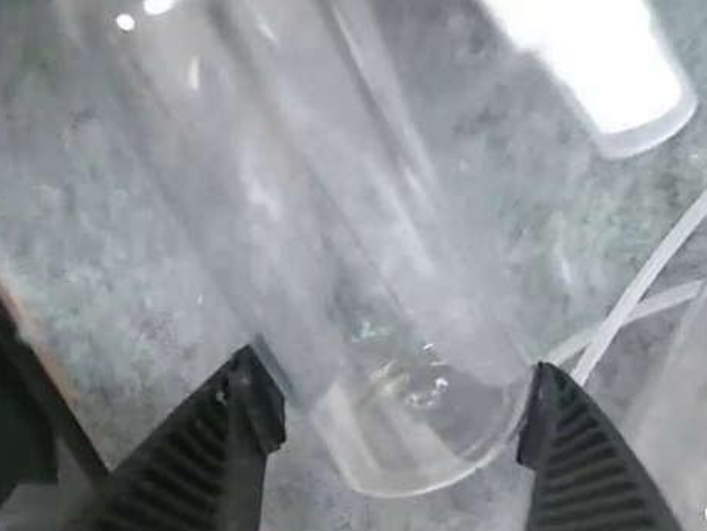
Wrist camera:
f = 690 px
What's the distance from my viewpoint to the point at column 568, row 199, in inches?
Approx. 5.1 inches.
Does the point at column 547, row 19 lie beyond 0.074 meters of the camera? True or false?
True.
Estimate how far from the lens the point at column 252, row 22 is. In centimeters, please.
Approx. 12.1 centimeters.
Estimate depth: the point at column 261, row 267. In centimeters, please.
Approx. 13.8 centimeters.
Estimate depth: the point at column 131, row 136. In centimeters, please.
Approx. 12.9 centimeters.
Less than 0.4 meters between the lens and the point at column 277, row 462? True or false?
True.
